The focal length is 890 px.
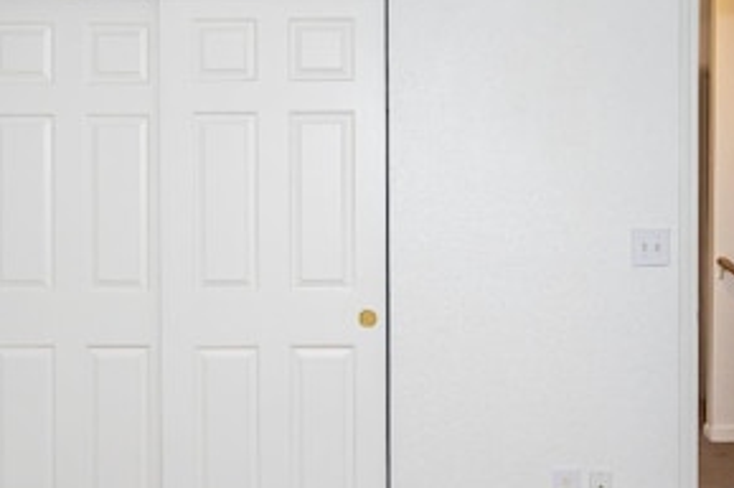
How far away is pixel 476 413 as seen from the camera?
2923mm

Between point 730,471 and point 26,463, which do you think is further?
point 730,471

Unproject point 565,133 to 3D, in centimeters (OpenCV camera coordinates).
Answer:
(64, -36, 290)

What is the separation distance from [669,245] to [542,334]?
0.50 meters

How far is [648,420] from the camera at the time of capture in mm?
2910

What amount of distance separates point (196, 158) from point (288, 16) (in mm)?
556

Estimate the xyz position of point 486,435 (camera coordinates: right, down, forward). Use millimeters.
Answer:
(392, 629, 2924)

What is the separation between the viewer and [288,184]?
2.94m

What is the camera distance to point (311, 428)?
2.97 metres

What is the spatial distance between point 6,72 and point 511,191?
173 cm

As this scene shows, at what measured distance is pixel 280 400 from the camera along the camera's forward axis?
9.75ft

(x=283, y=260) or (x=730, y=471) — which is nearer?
(x=283, y=260)

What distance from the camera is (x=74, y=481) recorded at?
119 inches

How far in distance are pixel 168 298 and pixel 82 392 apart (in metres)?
0.45

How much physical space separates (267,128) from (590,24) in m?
1.10

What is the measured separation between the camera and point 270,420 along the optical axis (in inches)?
117

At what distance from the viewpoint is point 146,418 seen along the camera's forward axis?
9.91ft

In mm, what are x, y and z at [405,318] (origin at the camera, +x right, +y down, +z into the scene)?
(125, 246, 2922)

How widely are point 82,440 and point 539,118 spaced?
187 cm

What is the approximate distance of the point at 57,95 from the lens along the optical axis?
9.78 feet
